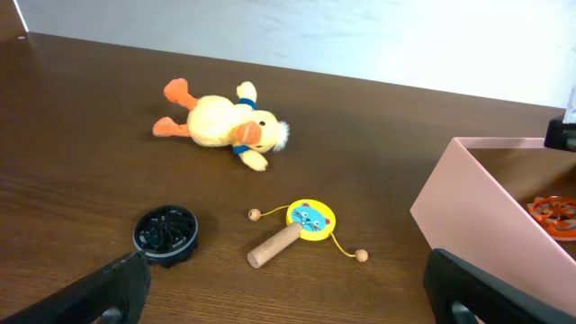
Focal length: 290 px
Suppose a hand presses on the camera-view right side of the orange spoked wheel and shoves it sideways; will the orange spoked wheel go toward the gripper or away from the gripper? -> toward the gripper
If the orange spoked wheel and the duck exchange spots in this image, where does the orange spoked wheel sit relative to the duck, left or right? -> left
Are both of these false from the camera's view: 'the duck is left of the gripper' and 'the gripper is right of the duck'? -> no
